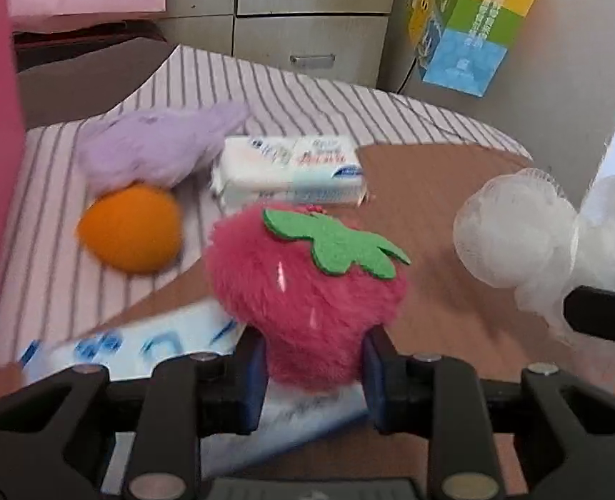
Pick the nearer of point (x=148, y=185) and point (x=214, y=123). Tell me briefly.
That's point (x=148, y=185).

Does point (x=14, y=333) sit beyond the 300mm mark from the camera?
no

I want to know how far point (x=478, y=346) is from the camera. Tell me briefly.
Roughly 237mm from the viewpoint.

